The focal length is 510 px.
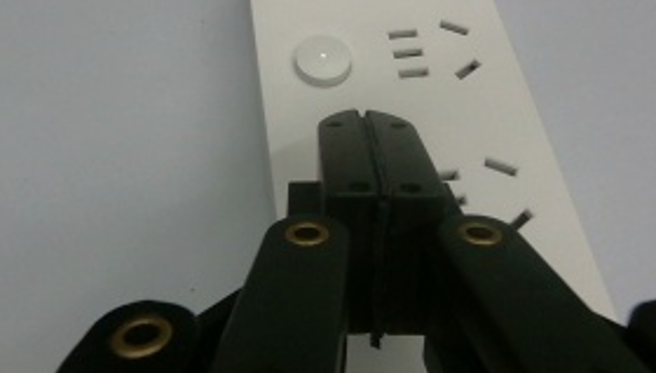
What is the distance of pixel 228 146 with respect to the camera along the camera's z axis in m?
0.154

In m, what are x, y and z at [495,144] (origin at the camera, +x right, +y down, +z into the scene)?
(0.040, -0.010, 0.121)

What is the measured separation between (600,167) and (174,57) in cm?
14.1

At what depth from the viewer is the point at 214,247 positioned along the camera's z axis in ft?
0.461

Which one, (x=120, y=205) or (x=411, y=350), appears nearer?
(x=411, y=350)

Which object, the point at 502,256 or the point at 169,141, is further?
the point at 169,141

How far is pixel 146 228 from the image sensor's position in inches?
5.60

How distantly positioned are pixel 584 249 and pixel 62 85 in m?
0.158

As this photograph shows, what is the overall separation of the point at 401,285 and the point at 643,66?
14.5 cm

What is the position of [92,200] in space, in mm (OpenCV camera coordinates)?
(-68, 4, 145)

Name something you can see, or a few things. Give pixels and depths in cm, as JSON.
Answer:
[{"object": "power strip", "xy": [361, 38], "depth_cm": 13.4}]

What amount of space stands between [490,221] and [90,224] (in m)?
0.112

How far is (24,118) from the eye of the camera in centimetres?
15.6

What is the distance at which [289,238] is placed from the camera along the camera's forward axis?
75 mm

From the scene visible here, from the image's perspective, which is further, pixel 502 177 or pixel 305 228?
pixel 502 177

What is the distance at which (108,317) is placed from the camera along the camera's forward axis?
63mm

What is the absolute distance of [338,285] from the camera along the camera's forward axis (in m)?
0.065

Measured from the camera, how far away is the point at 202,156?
153mm
